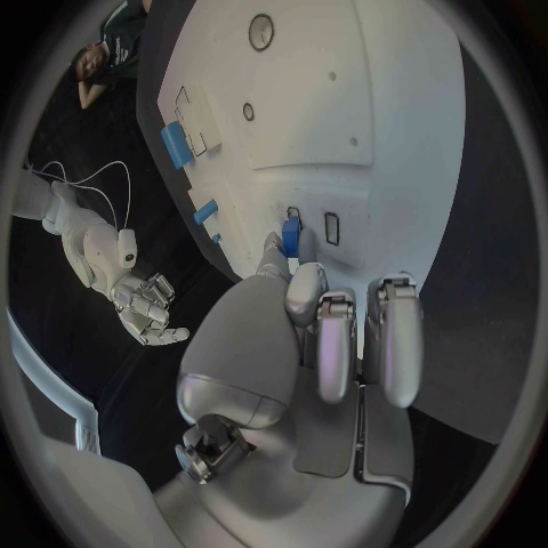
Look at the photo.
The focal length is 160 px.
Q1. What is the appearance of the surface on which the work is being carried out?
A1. It is a smooth, white surface with rounded edges and several outlined openings or markings.

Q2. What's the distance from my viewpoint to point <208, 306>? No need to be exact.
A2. It's about 33 inches away.

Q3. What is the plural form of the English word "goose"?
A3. The plural is "geese".

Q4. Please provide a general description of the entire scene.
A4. A grey robotic hand reaches over a white surface and holds a small blue object near a dark-outlined rectangular shape. Other blue pieces are at the left side of the surface, and a second robotic arm and hand are visible further to the left. A person in a dark shirt appears in the upper left corner, against a dark background.

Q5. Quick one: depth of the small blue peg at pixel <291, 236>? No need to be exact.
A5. 5 inches from the camera.

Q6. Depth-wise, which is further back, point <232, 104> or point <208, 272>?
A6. Point <208, 272> is the more distant one.

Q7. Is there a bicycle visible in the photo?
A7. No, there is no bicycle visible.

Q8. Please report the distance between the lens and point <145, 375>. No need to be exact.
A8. Approximately 24 inches.

